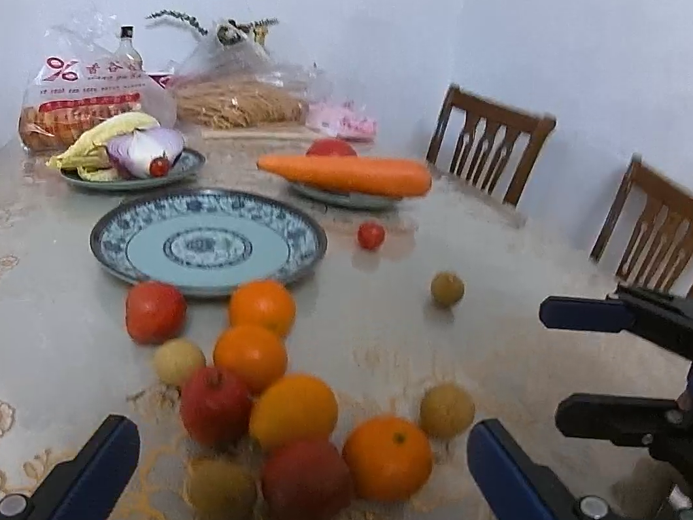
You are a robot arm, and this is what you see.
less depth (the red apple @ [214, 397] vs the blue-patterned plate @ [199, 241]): the red apple
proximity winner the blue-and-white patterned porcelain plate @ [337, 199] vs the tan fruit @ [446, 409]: the tan fruit
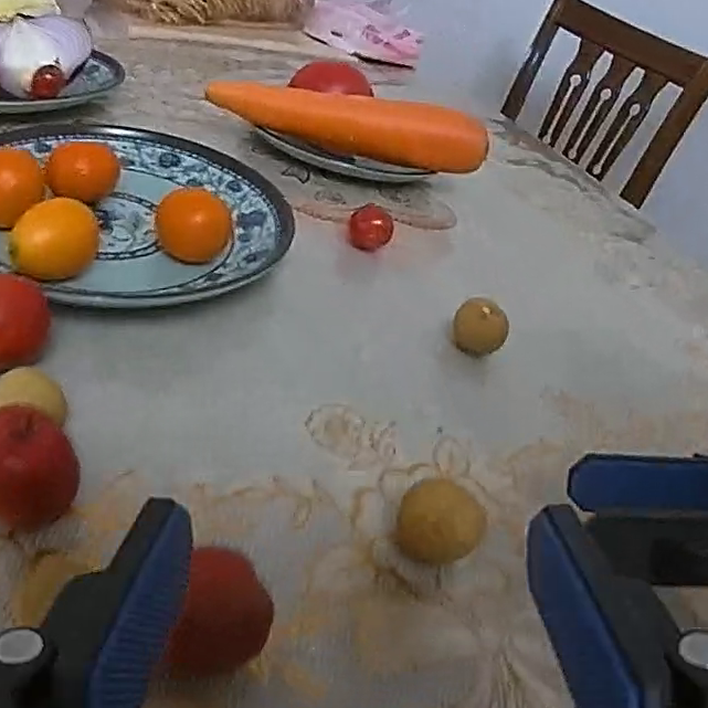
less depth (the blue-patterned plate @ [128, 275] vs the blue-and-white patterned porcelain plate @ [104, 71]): the blue-patterned plate
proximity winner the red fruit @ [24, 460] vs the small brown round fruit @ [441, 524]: the red fruit
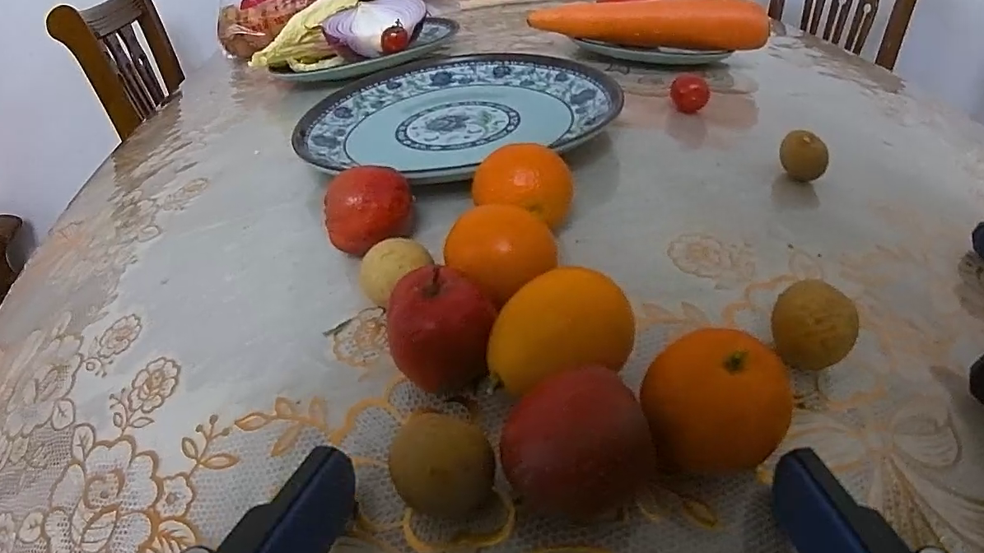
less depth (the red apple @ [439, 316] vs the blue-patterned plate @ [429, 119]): the red apple
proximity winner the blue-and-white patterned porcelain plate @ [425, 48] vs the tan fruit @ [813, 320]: the tan fruit
